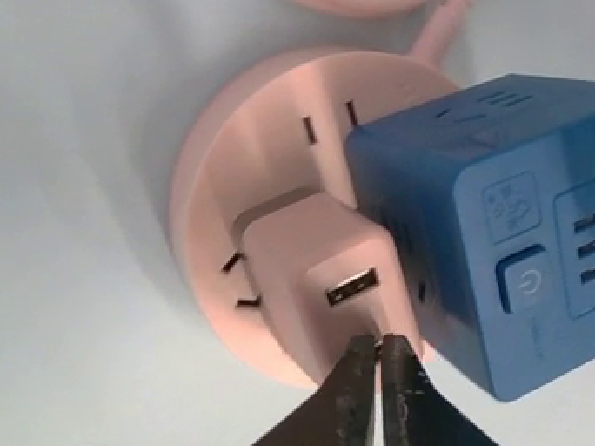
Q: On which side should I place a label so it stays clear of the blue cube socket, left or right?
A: Left
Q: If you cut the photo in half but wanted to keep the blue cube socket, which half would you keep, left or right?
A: Right
